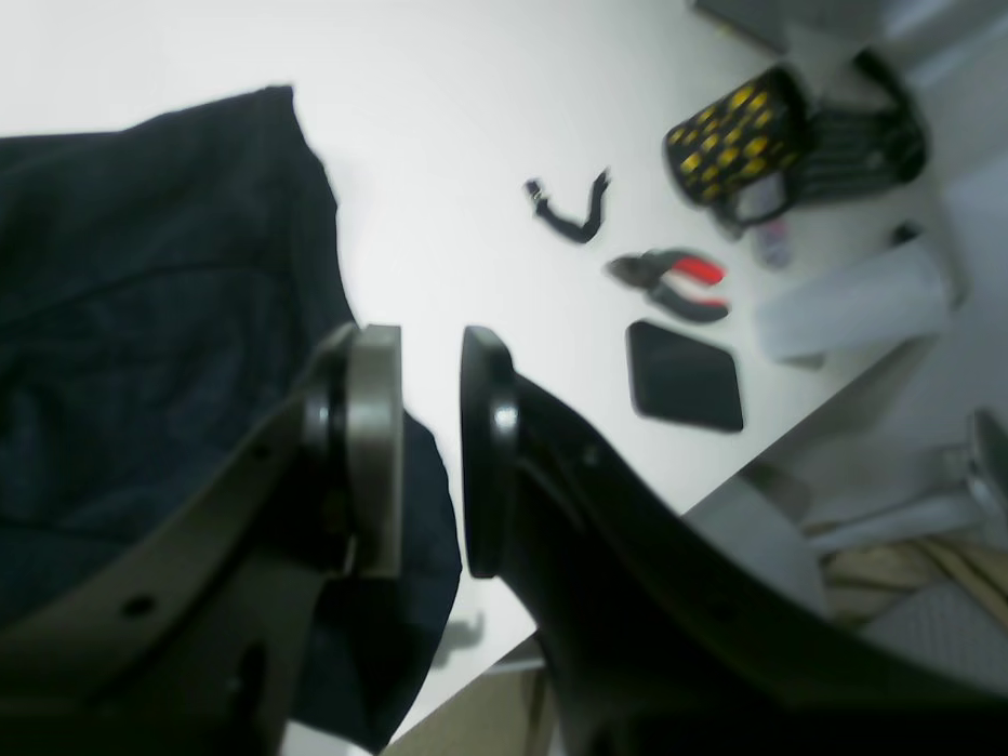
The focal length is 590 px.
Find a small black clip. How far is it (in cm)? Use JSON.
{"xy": [574, 229], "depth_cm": 46.0}
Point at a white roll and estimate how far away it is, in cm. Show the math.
Pixel: (854, 309)
Edge pixels: (840, 269), (870, 343)
Apparent size = √((870 - 840)² + (343 - 269)²) = 80 px
True size ≈ 7.5 cm
Depth = focal length · true size / apparent size = 590 · 7.5 / 80 = 55.3 cm
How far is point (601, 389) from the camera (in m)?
0.45
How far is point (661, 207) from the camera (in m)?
0.56
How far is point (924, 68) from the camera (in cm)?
131.1
